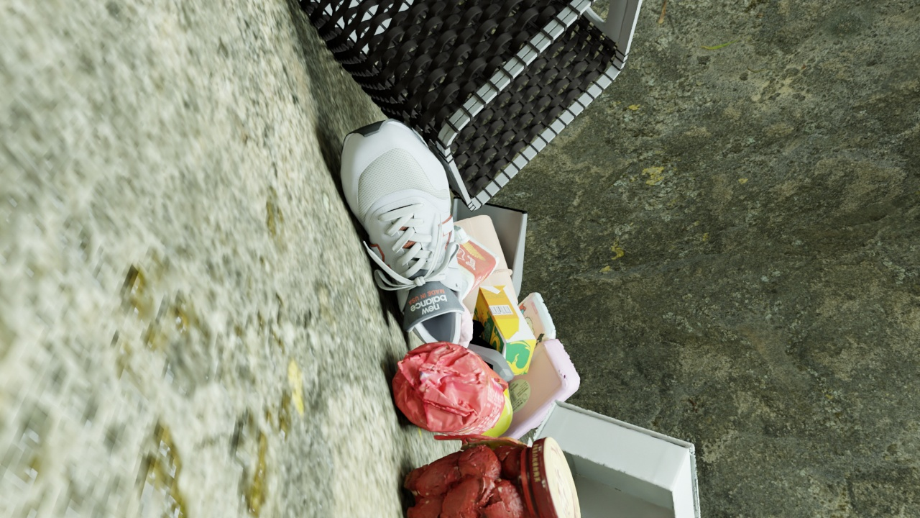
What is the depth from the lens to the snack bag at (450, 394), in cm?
57.6
